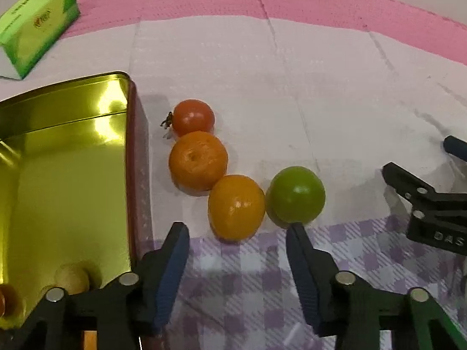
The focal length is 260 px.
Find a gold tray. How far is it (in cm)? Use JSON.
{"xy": [47, 177], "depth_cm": 16.6}
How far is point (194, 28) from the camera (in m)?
0.26
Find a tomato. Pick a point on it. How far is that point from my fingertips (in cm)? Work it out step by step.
Where the fingertips would meet: at (238, 230), depth ≈ 13.1 cm
Tomato: at (192, 116), depth ≈ 17.5 cm
Forward = object depth - fingertip depth = 17.5 - 13.1 = 4.4 cm
Right of the fingertips ≈ -3.1 cm
Down from the fingertips ≈ -6.6 cm
Distance = √(forward² + right² + down²) = √(4.4² + (-3.1)² + (-6.6)²) = 8.5 cm
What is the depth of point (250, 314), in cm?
14.1
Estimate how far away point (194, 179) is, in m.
0.16
